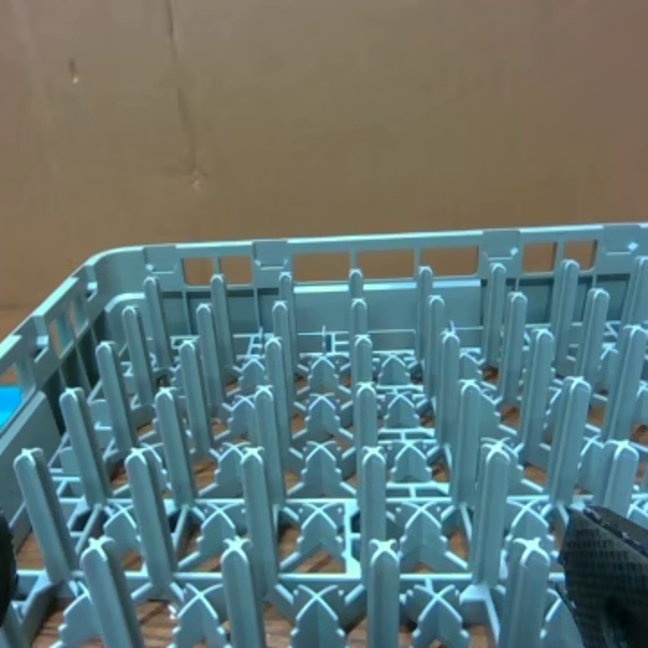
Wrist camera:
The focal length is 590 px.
How much approach distance remains between the fingertips and the grey dish rack at (404, 470)? (in centimeters)
Answer:
roughly 23 cm
The gripper needs to line up with the grey dish rack at (404, 470); what side-to-side move does that take? (in centimeters)
Answer:
right: 7 cm
